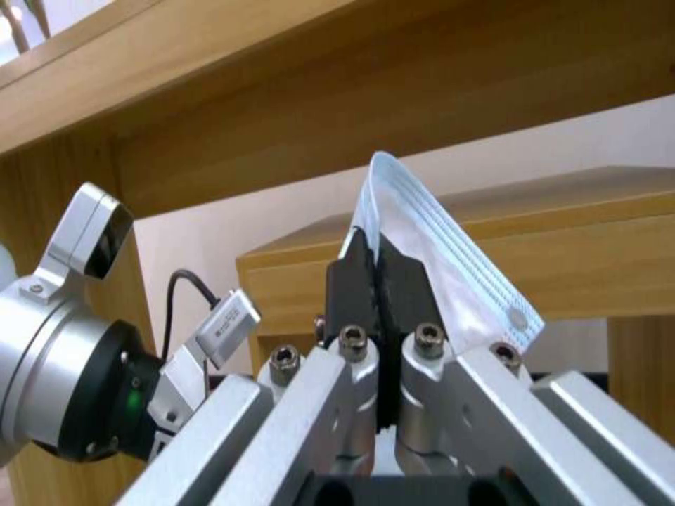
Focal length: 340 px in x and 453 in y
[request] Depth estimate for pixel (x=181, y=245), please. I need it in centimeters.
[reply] Maybe 132.1 centimeters.
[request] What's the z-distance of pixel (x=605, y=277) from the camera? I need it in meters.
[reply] It's 0.347 meters away.
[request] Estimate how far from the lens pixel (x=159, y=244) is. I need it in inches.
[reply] Roughly 53.5 inches from the viewpoint.
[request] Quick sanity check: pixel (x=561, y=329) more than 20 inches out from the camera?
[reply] yes
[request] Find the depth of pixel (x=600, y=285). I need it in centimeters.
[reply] The depth is 34.9 centimeters.
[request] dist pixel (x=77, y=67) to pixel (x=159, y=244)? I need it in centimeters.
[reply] Around 93.1 centimeters.
